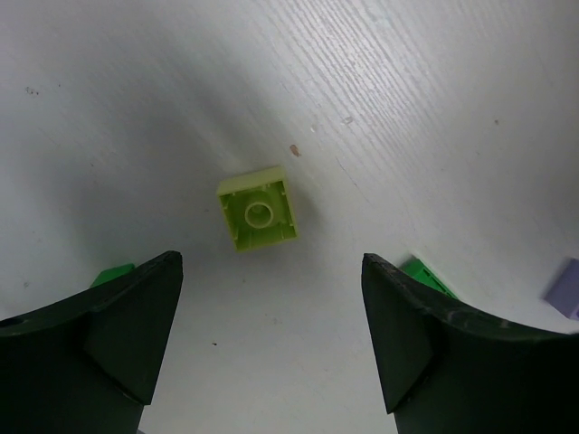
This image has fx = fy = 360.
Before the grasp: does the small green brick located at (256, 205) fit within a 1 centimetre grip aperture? No.
